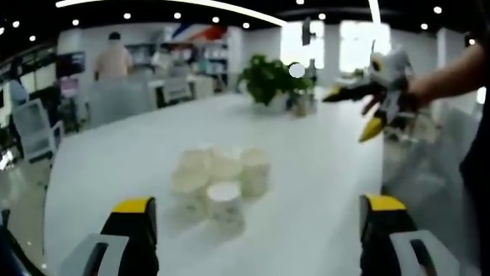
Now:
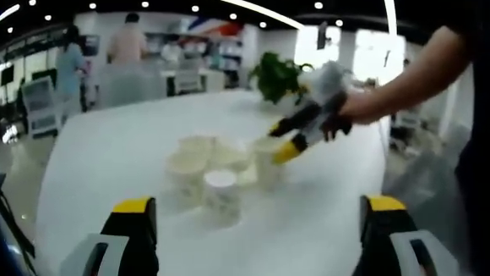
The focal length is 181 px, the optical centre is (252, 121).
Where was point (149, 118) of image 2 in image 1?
[142, 133]
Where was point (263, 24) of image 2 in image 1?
[246, 25]
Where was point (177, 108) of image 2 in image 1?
[170, 119]
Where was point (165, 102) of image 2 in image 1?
[157, 113]
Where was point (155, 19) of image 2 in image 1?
[139, 29]
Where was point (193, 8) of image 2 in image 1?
[175, 16]
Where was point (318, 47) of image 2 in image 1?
[304, 43]
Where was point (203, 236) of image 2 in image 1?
[213, 249]
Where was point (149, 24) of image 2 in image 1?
[133, 35]
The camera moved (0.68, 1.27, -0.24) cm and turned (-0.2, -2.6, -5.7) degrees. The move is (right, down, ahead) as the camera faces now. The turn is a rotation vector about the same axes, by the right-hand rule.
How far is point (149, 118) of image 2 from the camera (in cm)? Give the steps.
Same point in image 1: (142, 133)
Lens distortion: too large to triangulate
Depth by eye ≈ 69.7 cm
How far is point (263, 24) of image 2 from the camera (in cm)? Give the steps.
Same point in image 1: (246, 25)
Lens distortion: too large to triangulate
Depth by eye ≈ 612.6 cm
